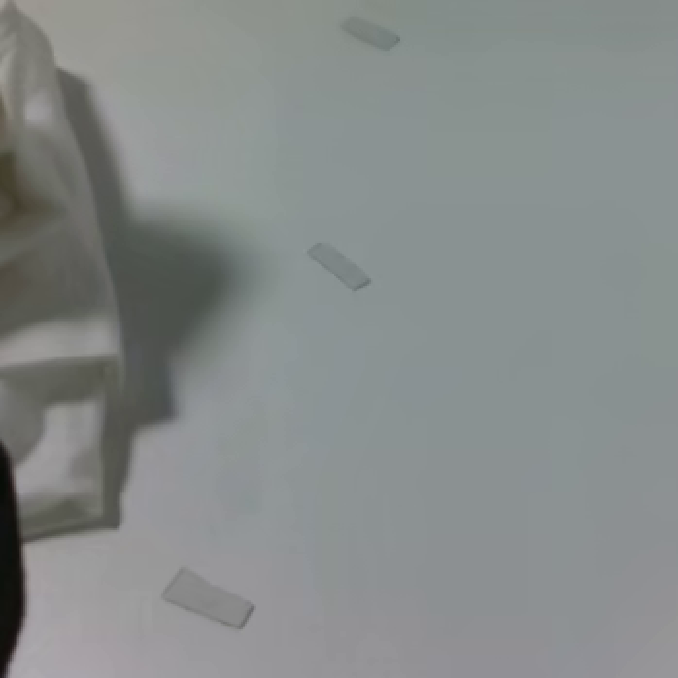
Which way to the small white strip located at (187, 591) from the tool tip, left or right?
left

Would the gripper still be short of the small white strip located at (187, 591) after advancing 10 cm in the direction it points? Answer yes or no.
yes

